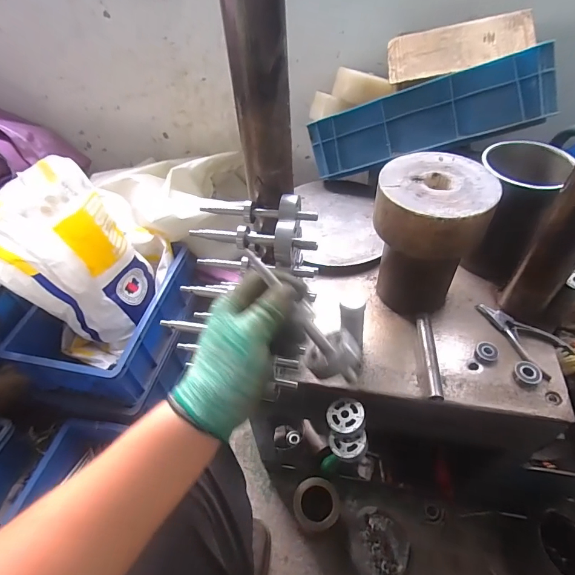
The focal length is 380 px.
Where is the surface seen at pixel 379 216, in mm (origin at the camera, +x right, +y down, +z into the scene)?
(122, -95, 507)

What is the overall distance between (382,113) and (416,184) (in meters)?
0.31

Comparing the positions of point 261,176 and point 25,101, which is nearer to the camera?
point 261,176

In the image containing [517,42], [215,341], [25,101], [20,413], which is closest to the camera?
[215,341]

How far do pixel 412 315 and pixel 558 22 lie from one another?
1400mm

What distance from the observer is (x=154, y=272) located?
0.95 m

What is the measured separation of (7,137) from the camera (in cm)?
91.6

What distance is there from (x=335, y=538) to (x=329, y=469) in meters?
0.13

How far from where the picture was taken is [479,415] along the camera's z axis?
80.1 cm

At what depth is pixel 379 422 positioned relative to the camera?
33.80 inches

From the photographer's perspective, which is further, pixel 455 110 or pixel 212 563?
pixel 455 110

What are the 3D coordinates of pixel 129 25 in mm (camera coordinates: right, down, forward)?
(-387, -643, 932)

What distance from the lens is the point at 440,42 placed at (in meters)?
0.69

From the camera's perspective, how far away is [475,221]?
0.44m

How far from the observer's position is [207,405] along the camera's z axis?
0.956 feet

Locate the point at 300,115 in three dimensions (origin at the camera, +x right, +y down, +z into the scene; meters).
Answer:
(0.034, -0.449, 0.994)

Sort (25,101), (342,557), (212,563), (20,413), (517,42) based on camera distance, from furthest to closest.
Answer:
(25,101)
(20,413)
(342,557)
(517,42)
(212,563)

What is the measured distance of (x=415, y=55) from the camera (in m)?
0.70

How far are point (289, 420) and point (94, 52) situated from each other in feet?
3.45

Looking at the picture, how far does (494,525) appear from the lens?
0.78m

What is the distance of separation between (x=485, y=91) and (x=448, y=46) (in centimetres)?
11.3

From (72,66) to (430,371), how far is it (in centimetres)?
114.1
